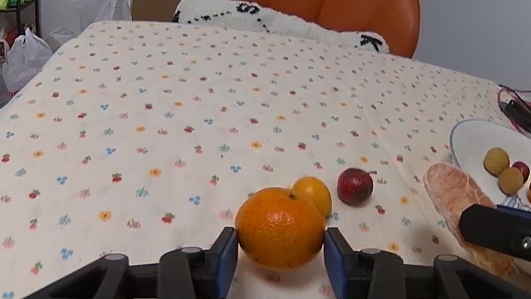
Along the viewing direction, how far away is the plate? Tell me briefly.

Around 30.3 cm.

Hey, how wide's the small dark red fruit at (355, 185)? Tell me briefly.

Maybe 2.5 cm.

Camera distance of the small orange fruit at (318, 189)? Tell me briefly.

About 21.2 cm from the camera.

